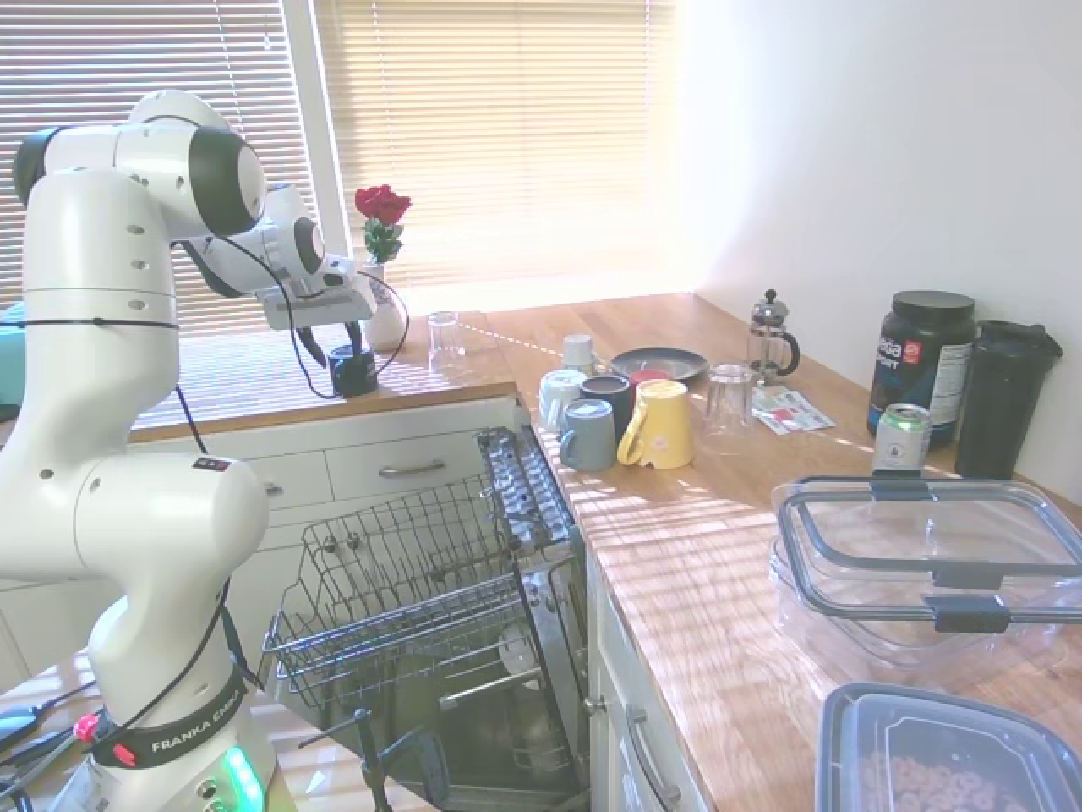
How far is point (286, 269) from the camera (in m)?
1.010
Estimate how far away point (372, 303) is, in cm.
118.6
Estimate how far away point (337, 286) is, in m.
1.133
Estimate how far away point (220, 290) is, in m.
1.002
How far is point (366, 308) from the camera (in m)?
1.170
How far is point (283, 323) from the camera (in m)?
1.201
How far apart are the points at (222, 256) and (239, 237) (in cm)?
4.3
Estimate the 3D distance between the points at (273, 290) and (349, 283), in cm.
15.3
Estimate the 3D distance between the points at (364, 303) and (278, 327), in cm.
17.7
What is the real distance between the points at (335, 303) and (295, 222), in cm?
19.0
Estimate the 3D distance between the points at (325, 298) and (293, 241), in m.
0.182
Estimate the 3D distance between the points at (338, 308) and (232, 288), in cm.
20.1
